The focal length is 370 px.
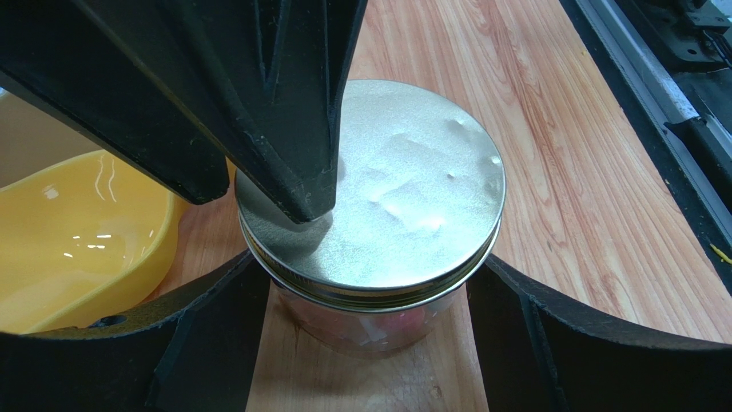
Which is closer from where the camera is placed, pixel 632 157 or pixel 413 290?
pixel 413 290

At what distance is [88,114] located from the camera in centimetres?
7.6

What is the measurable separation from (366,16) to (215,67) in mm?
259

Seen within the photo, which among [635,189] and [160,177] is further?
[635,189]

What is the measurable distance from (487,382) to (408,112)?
9.2cm

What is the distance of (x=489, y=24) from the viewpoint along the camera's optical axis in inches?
11.19

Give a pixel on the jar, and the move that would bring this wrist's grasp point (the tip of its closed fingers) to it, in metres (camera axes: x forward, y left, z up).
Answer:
[370, 326], offset (-0.036, 0.000, -0.017)

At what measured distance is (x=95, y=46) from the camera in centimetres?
7.4

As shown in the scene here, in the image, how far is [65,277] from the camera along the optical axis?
137 mm

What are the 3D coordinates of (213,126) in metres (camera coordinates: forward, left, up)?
(0.061, 0.026, 0.014)

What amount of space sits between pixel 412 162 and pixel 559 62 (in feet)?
0.705

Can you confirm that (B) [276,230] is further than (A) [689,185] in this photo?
No

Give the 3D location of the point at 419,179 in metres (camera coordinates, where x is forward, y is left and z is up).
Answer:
(0.109, -0.014, 0.009)

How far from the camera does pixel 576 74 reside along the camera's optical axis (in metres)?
0.257

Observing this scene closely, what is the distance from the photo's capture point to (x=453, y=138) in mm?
117

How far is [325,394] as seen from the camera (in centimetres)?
13.9

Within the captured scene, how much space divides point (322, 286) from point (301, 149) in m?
0.037

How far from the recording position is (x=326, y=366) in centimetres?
14.4
